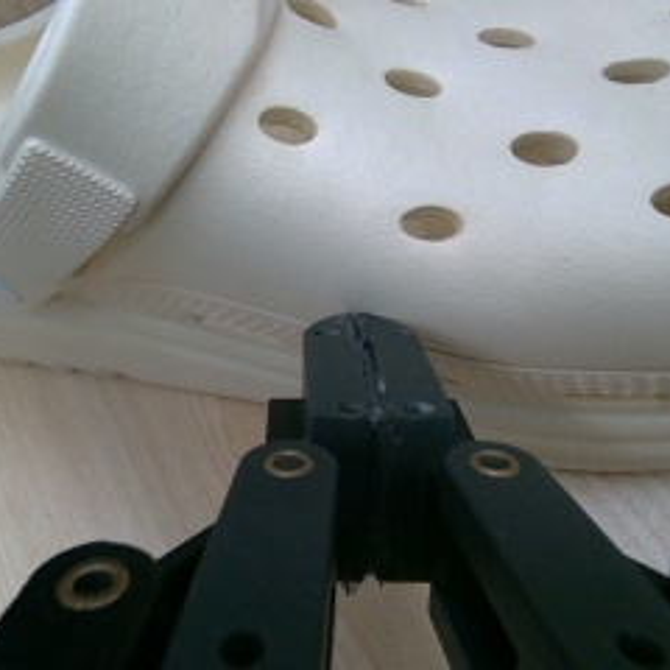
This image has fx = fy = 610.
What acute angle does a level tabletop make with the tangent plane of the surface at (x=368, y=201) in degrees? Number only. 23
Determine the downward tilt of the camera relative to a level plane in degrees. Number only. 61
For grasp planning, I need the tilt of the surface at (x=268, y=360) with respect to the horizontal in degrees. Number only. 66
